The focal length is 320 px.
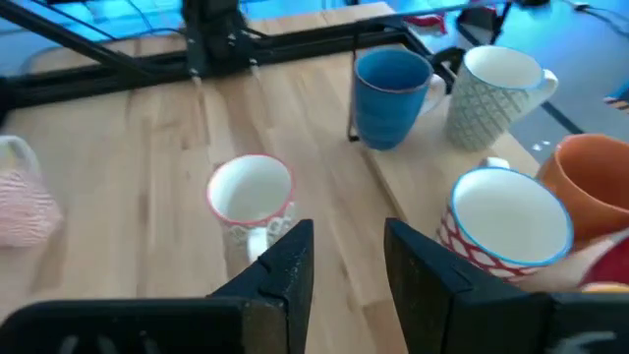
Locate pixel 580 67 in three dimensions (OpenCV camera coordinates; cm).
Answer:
(169.9, -72.0, 206.4)

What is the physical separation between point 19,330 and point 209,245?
0.368 meters

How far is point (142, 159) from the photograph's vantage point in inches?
18.37

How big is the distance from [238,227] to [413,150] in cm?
24.6

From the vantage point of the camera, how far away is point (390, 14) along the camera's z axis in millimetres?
718

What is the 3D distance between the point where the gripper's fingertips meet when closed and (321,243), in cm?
28.2

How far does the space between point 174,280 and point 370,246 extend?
0.227 m

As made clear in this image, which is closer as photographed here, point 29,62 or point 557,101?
point 29,62

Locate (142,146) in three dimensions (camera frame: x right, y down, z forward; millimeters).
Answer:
(-271, -48, 485)

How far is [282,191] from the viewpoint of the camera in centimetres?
33.1

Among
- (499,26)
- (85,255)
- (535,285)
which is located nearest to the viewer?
(535,285)

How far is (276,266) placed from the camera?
70mm

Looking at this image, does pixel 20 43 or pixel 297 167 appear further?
pixel 20 43

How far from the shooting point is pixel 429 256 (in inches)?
3.00

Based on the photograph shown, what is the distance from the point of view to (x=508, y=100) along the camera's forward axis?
1.169ft

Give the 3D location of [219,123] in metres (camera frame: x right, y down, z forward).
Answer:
(-0.162, -0.087, 0.514)

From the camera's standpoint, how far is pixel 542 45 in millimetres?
2232

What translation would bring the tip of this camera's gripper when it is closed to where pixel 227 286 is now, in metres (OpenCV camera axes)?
(-0.029, 0.003, -0.047)

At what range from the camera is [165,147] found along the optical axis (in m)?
0.482

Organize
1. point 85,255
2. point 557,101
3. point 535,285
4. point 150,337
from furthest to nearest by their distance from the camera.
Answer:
1. point 557,101
2. point 85,255
3. point 535,285
4. point 150,337

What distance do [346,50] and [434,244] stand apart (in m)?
0.621

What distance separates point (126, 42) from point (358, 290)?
68.0cm

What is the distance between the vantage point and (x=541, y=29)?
93.76 inches

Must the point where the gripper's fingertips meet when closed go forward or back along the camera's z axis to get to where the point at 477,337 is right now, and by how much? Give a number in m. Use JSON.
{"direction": "back", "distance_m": 0.055}

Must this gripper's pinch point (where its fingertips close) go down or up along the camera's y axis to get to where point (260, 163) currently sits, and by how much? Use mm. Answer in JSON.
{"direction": "up", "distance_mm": 33}

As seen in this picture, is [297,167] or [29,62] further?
[29,62]

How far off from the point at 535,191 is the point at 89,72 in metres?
0.692
